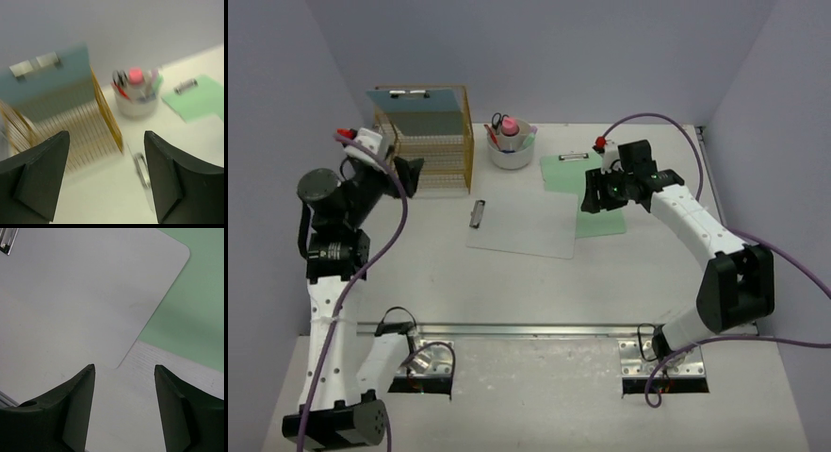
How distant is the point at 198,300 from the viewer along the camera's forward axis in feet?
0.829

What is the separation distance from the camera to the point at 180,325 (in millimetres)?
266

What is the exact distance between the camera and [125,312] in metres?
0.293

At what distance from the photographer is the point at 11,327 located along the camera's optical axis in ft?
1.245

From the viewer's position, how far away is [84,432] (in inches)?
4.45

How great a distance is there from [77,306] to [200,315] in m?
0.195

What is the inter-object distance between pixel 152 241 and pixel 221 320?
0.486ft

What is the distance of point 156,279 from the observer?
268mm

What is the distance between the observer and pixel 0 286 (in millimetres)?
372

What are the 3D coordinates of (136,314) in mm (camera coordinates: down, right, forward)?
(-40, 38, 287)

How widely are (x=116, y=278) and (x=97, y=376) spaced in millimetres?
166

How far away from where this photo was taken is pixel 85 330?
1.058 ft

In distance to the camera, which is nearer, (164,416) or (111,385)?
(164,416)

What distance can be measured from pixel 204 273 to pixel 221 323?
0.073 meters

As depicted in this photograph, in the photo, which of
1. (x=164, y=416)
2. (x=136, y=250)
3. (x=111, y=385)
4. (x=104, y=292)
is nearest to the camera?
(x=164, y=416)

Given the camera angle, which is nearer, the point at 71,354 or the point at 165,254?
the point at 165,254

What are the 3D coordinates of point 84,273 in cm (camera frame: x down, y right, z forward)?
(-10.7, -4.4, 30.6)

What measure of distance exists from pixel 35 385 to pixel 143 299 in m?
0.271

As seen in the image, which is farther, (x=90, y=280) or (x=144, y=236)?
(x=90, y=280)

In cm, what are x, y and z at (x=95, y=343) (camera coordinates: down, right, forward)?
(0.5, -2.7, 32.0)

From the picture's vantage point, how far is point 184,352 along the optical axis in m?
0.270

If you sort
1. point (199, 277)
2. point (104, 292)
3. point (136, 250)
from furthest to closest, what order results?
point (104, 292) > point (136, 250) > point (199, 277)

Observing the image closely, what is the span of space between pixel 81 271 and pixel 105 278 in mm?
44
